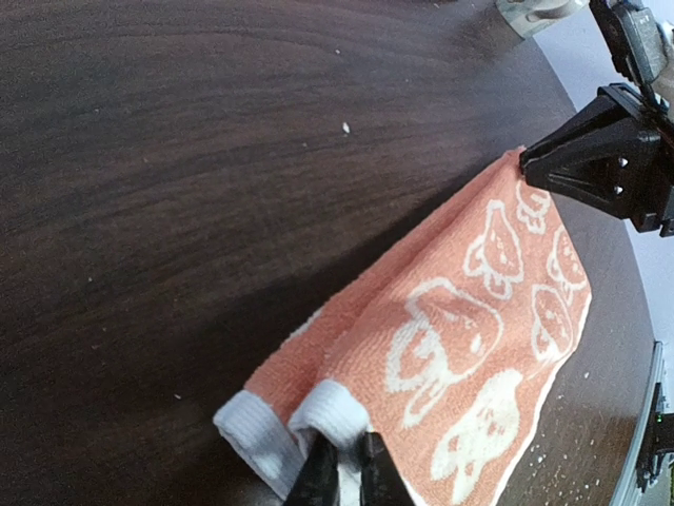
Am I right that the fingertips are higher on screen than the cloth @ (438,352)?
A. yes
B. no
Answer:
B
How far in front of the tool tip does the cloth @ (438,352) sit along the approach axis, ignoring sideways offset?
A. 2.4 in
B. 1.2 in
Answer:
B
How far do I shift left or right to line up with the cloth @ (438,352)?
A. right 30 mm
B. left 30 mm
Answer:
A
